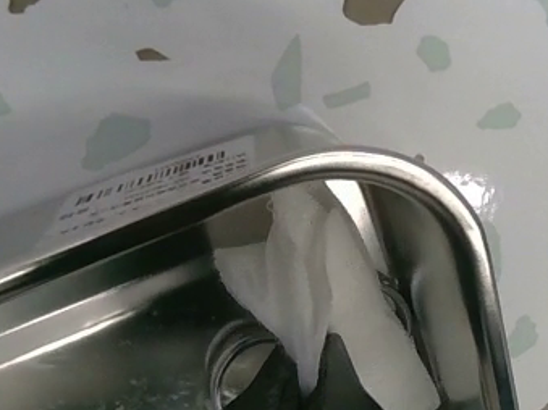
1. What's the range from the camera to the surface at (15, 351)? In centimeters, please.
14.5 cm, roughly.
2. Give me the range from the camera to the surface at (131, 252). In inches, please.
Maybe 5.6 in.
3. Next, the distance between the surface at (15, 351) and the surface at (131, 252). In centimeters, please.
Just about 3.4 cm.
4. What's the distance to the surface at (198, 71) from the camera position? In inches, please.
The depth is 5.1 in.
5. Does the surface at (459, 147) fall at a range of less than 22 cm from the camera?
yes
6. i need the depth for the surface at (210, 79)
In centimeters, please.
Its depth is about 13.1 cm.
